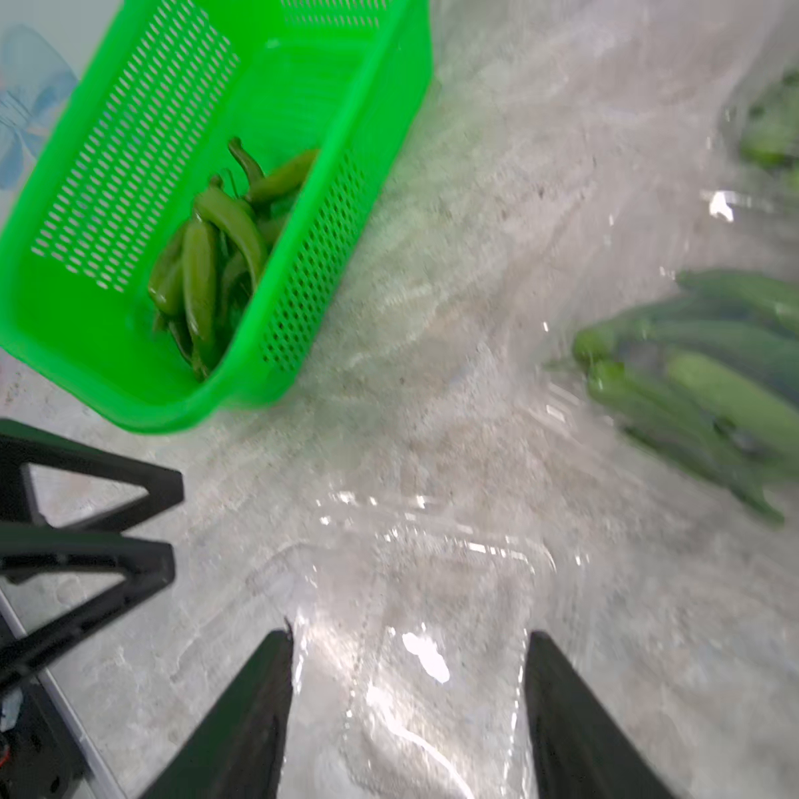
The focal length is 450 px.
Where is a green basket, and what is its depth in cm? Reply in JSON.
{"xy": [294, 76], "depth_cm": 41.9}
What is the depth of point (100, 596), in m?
0.152
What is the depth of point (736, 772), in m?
0.210
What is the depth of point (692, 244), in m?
0.274
